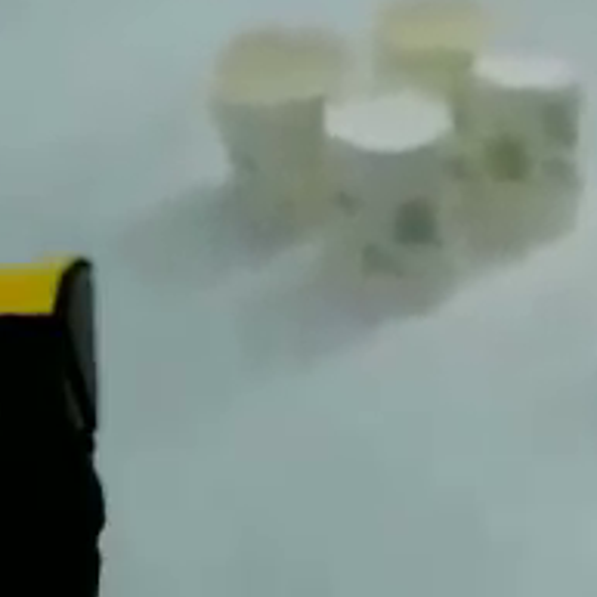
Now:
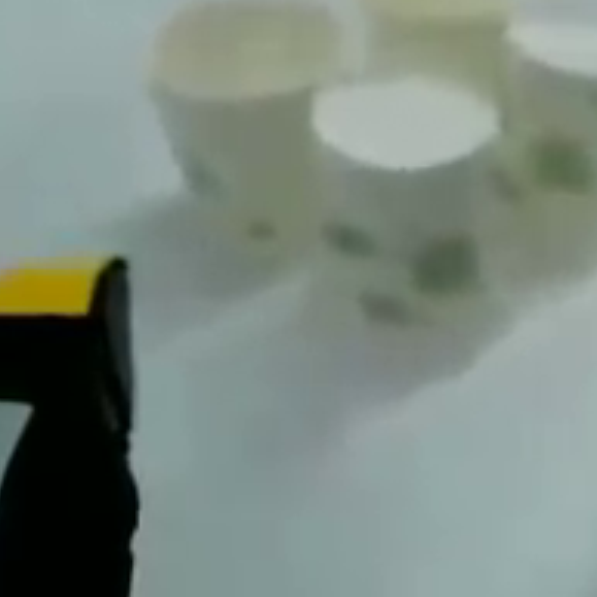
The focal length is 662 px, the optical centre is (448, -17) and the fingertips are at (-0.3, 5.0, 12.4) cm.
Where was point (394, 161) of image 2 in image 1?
[377, 150]
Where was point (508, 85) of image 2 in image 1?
[467, 97]
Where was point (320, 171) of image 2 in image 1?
[329, 160]
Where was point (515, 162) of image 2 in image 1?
[474, 156]
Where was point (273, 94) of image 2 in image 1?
[297, 101]
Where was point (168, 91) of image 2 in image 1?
[223, 102]
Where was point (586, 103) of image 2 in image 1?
[525, 113]
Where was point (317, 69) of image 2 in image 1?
[331, 87]
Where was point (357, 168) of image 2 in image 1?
[354, 156]
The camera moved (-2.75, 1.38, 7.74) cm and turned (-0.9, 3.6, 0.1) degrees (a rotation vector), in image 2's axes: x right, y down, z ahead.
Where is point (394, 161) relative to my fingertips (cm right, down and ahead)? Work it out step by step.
In image 1: (377, 150)
Lens distortion: small
With the camera's turn undone = (377, 150) rotated by (0.9, -3.6, -0.1) degrees = (335, 141)
Parallax in x = 335 − 394 = -59 px
Pixels from centre = 335 − 448 = -113 px
Depth = (focal length × move right − pixels from centre × move ahead) ÷ parallax = (662 × (-2.75) − (-113) × 7.74) ÷ (-59) = (-1820.5 − (-874.62)) ÷ (-59) = -945.88 ÷ (-59) = 16.0 cm
Right of the camera = (x − centre x) × depth ÷ focal length = (394 − 448) × 16.0 ÷ 662 = -1.3 cm
Down from the camera = (y − centre y) × depth ÷ focal length = (161 − (-17)) × 16.0 ÷ 662 = 4.3 cm
From the fingertips = (right, down, depth) − fingertips = (-1.3, 4.3, 16.0) − (-0.3, 5.0, 12.4) = (-1.0, -0.7, 3.6) cm
Between the fingers? no
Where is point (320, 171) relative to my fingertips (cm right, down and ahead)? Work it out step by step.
In image 1: (329, 160)
Lens distortion: small
With the camera's turn undone = (329, 160) rotated by (0.9, -3.6, -0.1) degrees = (286, 151)
Parallax in x = 286 − 320 = -34 px
Pixels from centre = 286 − 448 = -162 px
Depth = (focal length × move right − pixels from centre × move ahead) ÷ parallax = (662 × (-2.75) − (-162) × 7.74) ÷ (-34) = (-1820.5 − (-1253.88)) ÷ (-34) = -566.62 ÷ (-34) = 16.7 cm
Right of the camera ≈ -3.4 cm
Down from the camera ≈ 5.0 cm
From the fingertips = (right, down, depth) − fingertips = (-3.4, 5.0, 16.7) − (-0.3, 5.0, 12.4) = (-3.1, 0.0, 4.3) cm
Between the fingers? no
